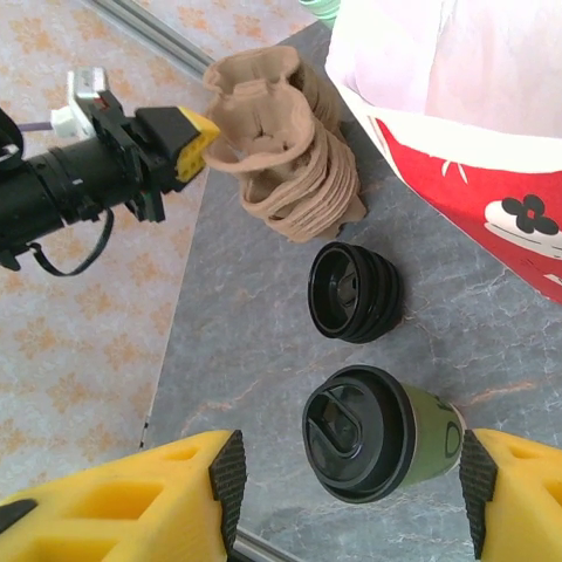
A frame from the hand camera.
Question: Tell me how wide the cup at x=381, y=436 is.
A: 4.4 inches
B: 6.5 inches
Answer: A

